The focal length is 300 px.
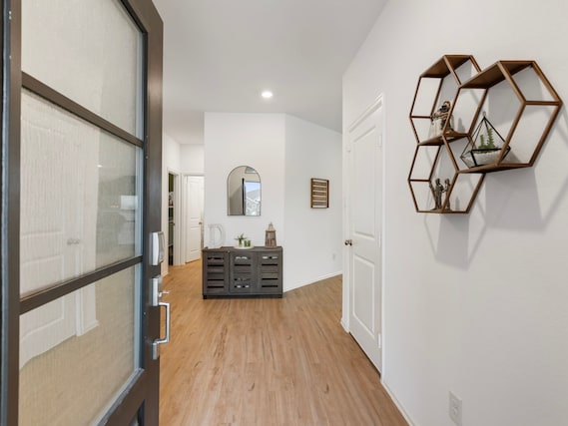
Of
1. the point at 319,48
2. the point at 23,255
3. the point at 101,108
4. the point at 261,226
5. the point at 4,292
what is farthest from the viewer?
the point at 261,226

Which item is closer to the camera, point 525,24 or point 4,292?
point 4,292

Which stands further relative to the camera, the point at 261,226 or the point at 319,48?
the point at 261,226

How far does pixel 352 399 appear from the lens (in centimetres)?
194

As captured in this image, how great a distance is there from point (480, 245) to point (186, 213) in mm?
5735

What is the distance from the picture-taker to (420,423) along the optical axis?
161cm

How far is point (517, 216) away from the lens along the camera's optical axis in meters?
1.05

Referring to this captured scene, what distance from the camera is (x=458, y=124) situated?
138 centimetres

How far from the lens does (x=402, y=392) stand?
182cm

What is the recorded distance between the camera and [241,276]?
3.98m

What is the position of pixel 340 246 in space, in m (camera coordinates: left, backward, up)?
(-1.02, -5.46, -0.61)

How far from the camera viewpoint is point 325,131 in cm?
521

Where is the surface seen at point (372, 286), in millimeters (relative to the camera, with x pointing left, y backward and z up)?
(-685, -2363, -574)

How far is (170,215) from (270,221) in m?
2.87

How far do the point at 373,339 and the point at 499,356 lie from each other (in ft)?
4.20

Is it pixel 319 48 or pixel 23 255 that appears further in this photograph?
pixel 319 48

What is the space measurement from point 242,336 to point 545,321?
7.75 feet

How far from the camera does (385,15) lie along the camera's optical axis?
2097mm

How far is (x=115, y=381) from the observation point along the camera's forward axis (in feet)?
2.70

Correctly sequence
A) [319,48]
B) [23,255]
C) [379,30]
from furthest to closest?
[319,48], [379,30], [23,255]

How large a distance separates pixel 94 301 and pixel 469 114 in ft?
5.00

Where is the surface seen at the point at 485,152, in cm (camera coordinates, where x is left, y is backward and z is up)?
(-69, -107, 21)

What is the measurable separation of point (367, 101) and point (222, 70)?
152 centimetres
